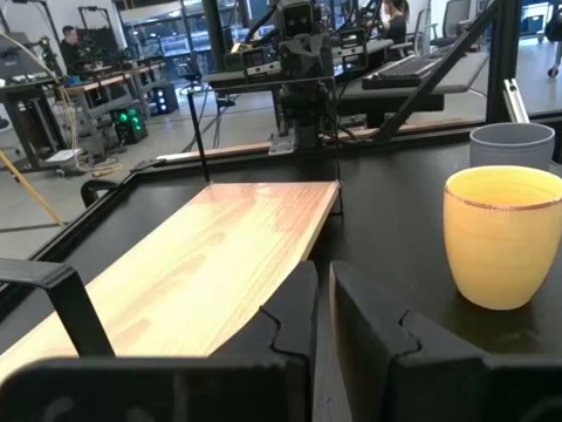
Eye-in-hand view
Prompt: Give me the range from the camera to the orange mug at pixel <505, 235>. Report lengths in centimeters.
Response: 27.4

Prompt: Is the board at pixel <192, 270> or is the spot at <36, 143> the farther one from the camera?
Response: spot at <36, 143>

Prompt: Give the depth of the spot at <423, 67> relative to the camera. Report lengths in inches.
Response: 40.6

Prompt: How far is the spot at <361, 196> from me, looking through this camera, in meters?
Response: 0.574

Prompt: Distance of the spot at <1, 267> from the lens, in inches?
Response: 4.9

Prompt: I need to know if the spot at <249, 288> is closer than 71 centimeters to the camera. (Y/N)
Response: Y.

